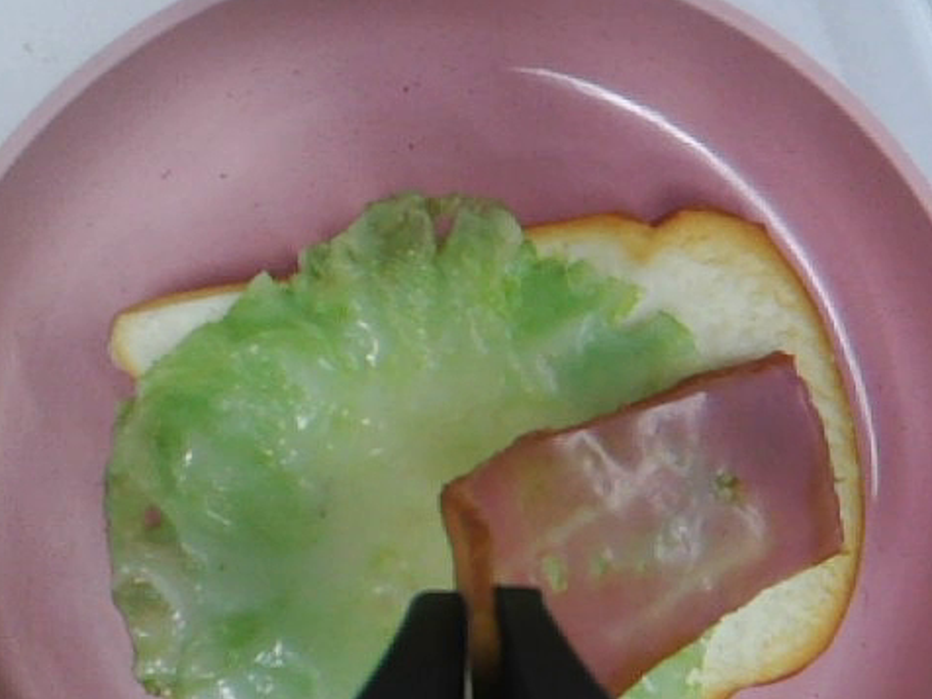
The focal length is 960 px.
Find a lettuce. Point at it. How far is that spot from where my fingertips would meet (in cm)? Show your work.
Where the fingertips would meet: at (469, 658), depth ~ 12.1 cm
Lettuce: at (288, 447), depth ~ 17.3 cm
Ahead = object depth - fingertip depth = 17.3 - 12.1 = 5.2 cm
Right of the fingertips ~ -3.3 cm
Down from the fingertips ~ -2.4 cm
Distance = sqrt(ahead**2 + right**2 + down**2) = sqrt(5.2**2 + (-3.3)**2 + (-2.4)**2) = 6.6 cm
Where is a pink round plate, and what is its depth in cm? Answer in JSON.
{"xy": [235, 130], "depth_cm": 18.9}
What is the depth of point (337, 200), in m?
0.198
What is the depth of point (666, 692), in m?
0.181
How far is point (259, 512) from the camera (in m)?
0.173
